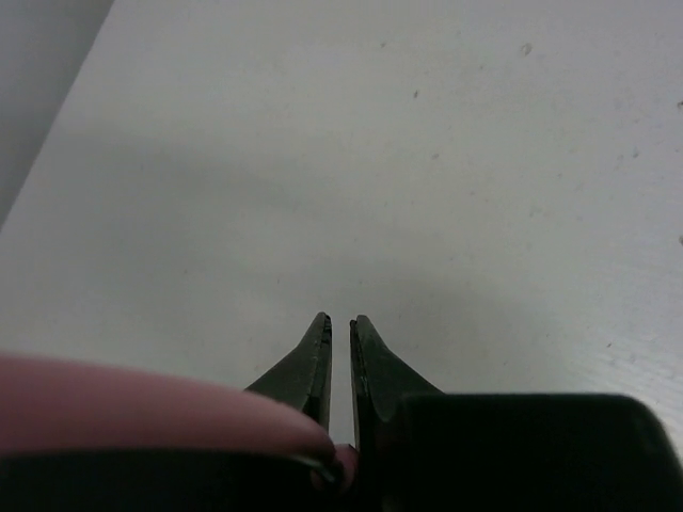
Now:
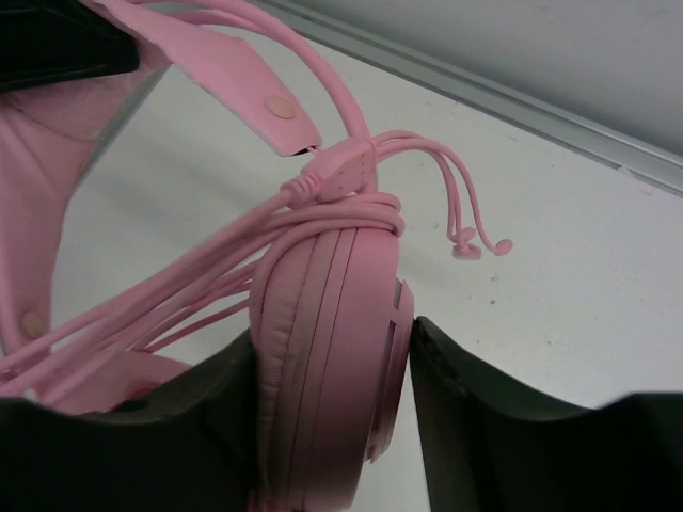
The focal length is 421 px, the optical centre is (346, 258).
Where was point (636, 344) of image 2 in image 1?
out of view
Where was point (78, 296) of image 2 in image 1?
[26, 305]
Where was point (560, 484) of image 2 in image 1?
on the gripper
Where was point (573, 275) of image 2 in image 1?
out of view
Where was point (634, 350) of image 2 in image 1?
out of view
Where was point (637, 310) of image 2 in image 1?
out of view
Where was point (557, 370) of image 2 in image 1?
out of view
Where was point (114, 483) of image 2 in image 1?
on the gripper
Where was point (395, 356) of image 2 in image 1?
moved
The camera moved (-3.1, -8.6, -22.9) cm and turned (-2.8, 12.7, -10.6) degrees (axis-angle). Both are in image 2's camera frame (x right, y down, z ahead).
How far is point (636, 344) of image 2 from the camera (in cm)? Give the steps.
Match in image 1: out of view, so can't triangulate
Depth ~ 42.6 cm
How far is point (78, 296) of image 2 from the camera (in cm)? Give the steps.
Match in image 1: (26, 305)
Lens distortion: small
With the camera's turn undone = (26, 305) rotated by (2.8, -12.7, 10.6) degrees = (-156, 209)
Disparity in x = -156 - 78 = -234 px
Pixels from centre = -156 - 346 = -502 px
Depth = (focal length * move right - pixels from centre * move ahead) / disparity = (421 * (-3.1) - (-502) * (-22.9)) / (-234) = (-1305.1 - 11495.8) / (-234) = -12800.9 / (-234) = 54.7 cm
